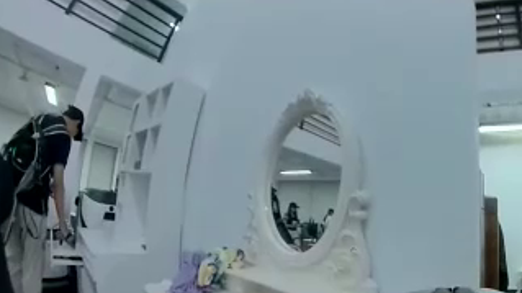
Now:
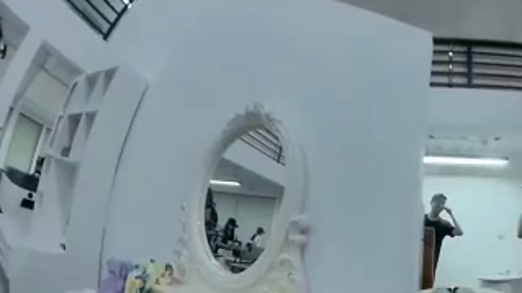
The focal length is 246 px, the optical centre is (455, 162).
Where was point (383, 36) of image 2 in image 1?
[422, 5]
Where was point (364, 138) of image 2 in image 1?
[414, 109]
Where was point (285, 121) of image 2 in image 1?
[336, 104]
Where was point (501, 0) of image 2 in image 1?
out of view
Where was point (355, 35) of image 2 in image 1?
[394, 8]
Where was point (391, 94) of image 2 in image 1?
[438, 61]
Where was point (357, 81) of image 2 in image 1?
[401, 53]
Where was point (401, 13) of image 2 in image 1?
out of view
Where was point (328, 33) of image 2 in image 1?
[366, 12]
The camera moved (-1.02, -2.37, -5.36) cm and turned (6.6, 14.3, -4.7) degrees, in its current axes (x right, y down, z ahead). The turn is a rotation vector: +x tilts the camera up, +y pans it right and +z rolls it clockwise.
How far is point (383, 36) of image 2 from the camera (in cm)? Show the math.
Same point in image 1: (422, 5)
Lens distortion: too large to triangulate
Estimated depth ≈ 112.1 cm
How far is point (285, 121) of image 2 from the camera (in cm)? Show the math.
Same point in image 1: (336, 104)
Lens distortion: too large to triangulate
Estimated depth ≈ 87.8 cm
